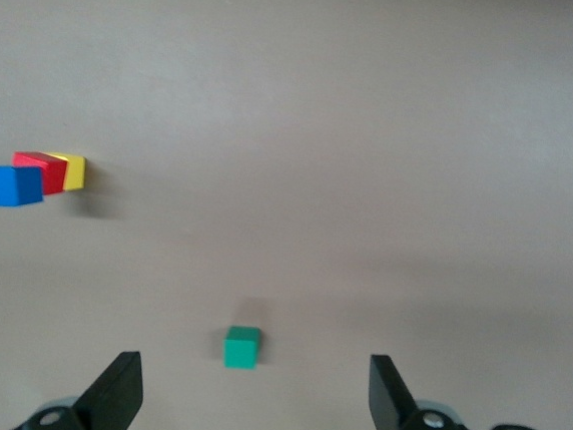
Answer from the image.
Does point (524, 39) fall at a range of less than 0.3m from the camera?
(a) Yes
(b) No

b

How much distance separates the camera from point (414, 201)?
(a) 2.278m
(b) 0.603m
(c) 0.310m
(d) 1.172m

b

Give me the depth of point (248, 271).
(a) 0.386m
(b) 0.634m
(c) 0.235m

b

